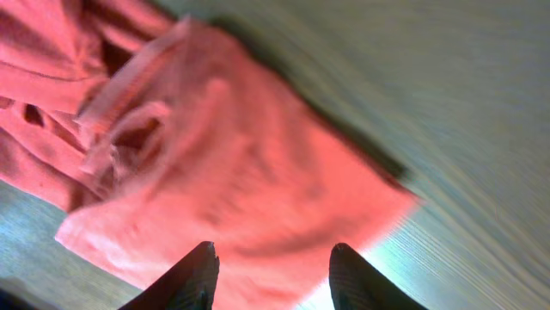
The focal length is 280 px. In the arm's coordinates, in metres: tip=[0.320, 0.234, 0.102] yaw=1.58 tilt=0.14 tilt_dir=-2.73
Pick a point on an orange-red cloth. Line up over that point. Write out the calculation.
Orange-red cloth: pixel (193, 158)
Spot straight below the gripper: (281, 159)
Offset right in the image ≈ -0.059 m
Offset up in the image ≈ 0.003 m
Image right, in the arm's axes = (cos(yaw), sin(yaw)) = (cos(1.58), sin(1.58)) = (-0.009, 1.000)
Image up, in the arm's axes = (-sin(yaw), cos(yaw)) = (-1.000, -0.009)
Move = offset right × image right + offset up × image up = -0.059 × (-0.009, 1.000) + 0.003 × (-1.000, -0.009) = (-0.002, -0.059) m
New position = tip + move = (0.320, 0.234) + (-0.002, -0.059) = (0.318, 0.175) m
Distance to move = √((-0.002)² + (-0.059)²) = 0.059 m
Lined up already (within 0.02 m)? 0.059 ≥ 0.02, so no
